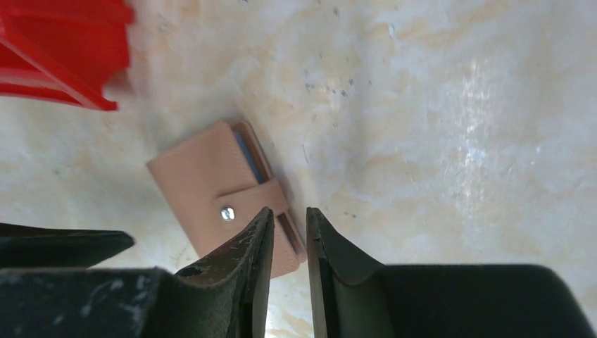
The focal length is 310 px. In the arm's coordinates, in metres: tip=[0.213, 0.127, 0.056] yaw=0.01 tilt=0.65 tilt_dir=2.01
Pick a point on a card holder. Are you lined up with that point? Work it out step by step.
Card holder: at (205, 174)
Where the gripper would land, going straight down: (315, 182)
Offset right in the image ≈ -0.066 m
Offset up in the image ≈ 0.005 m
Image right, in the arm's axes = (cos(yaw), sin(yaw)) = (cos(0.01), sin(0.01)) = (1.000, 0.010)
Image up, in the arm's axes = (-sin(yaw), cos(yaw)) = (-0.010, 1.000)
Move = offset right × image right + offset up × image up = -0.066 × (1.000, 0.010) + 0.005 × (-0.010, 1.000) = (-0.066, 0.004) m
Goal = tip + move = (0.213, 0.127) + (-0.066, 0.004) = (0.147, 0.131) m
Length of the move = √((-0.066)² + 0.004²) = 0.066 m
Lined up (within 0.02 m)? 0.066 ≥ 0.02, so no
